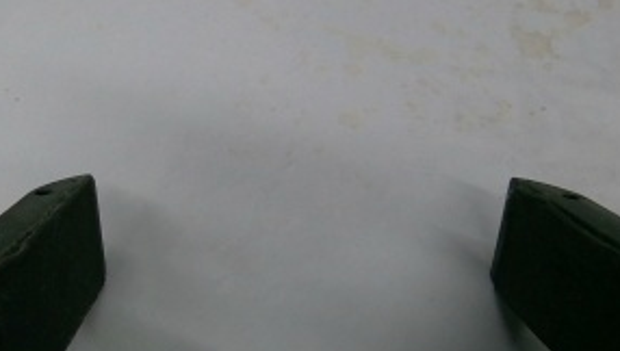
Of pixel <55, 11> and pixel <170, 250>, the camera is closer to pixel <170, 250>.
The distance from the camera to pixel <328, 269> is 102 millimetres.
Between pixel <92, 263> and pixel <330, 248>, the greater distance from the camera belongs to pixel <330, 248>.
The camera sees pixel <46, 146> at a depth of 108 millimetres.
From where the picture was taken, pixel <438, 267> is about 105 millimetres away.
The real-world distance between pixel <92, 263> and pixel <330, 248> is approximately 49 millimetres.
Pixel <328, 269> lies at a distance from pixel <46, 146> of about 73 millimetres.
